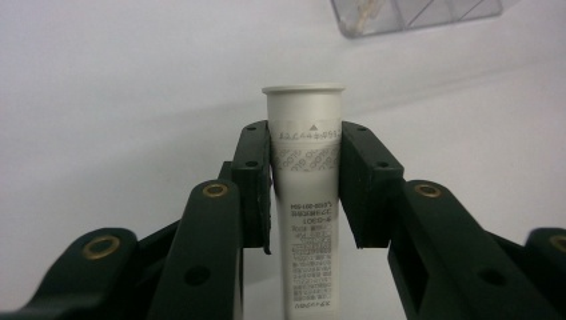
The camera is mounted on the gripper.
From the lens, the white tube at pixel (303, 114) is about 8.2 cm away.
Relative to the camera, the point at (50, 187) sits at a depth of 13.9 cm.
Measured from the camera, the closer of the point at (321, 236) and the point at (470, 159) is the point at (321, 236).
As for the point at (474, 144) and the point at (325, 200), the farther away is the point at (474, 144).
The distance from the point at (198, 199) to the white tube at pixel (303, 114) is 3.7 cm.
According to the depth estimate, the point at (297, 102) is 8.2 cm from the camera.
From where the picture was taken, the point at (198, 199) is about 7.0 cm away.
